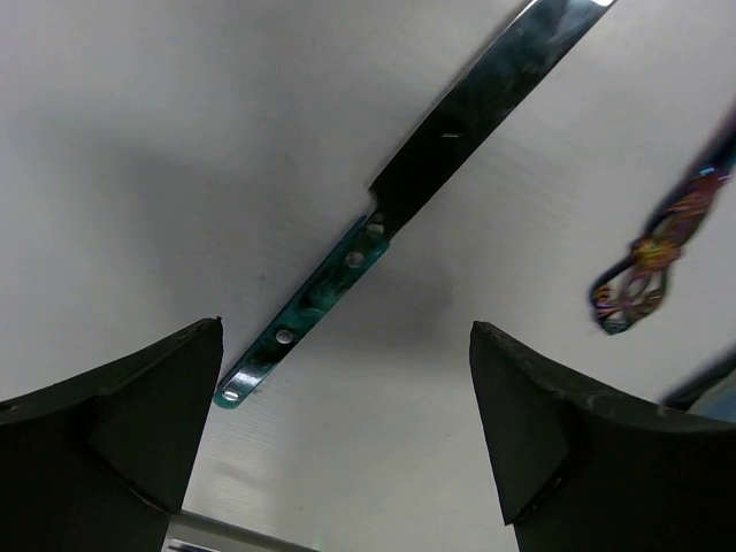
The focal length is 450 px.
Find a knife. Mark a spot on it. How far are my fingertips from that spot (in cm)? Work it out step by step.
Where the fingertips would meet: pixel (343, 331), depth ≈ 14.9 cm
Knife: pixel (547, 28), depth ≈ 11.5 cm
Ahead = object depth - fingertip depth = 11.5 - 14.9 = -3.4 cm
Right of the fingertips ≈ 5.4 cm
Down from the fingertips ≈ -8.1 cm
Total distance = √(ahead² + right² + down²) = √((-3.4)² + 5.4² + (-8.1)²) = 10.3 cm
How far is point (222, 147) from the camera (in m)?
0.142
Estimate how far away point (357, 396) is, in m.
0.206
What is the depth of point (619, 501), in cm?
6.3
